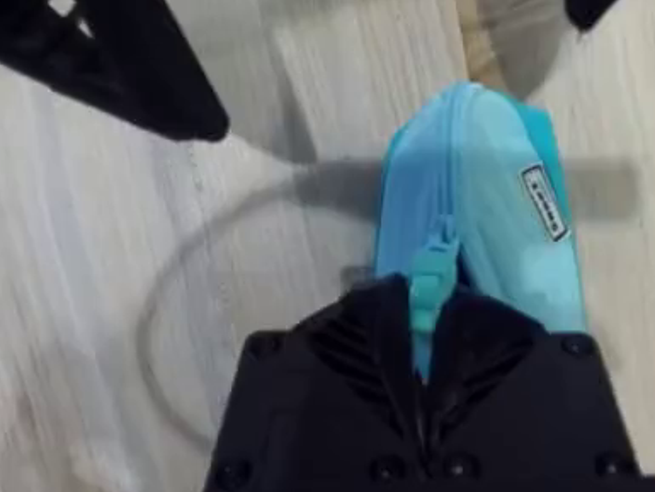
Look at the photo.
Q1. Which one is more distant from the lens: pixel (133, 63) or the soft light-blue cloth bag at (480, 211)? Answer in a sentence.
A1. Of pixel (133, 63) and the soft light-blue cloth bag at (480, 211), the one with the larger depth is the soft light-blue cloth bag at (480, 211).

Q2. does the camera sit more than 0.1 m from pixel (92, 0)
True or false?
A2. True

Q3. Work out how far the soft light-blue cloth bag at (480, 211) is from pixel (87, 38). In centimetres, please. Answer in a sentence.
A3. Measured in 3D, the distance from the soft light-blue cloth bag at (480, 211) to pixel (87, 38) is 13.2 cm.

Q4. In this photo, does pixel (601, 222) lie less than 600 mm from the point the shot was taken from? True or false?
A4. True

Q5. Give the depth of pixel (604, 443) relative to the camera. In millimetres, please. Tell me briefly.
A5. Measured from the camera, pixel (604, 443) is 107 mm away.

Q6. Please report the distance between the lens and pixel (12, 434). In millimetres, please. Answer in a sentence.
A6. From where the picture was taken, pixel (12, 434) is about 343 mm away.

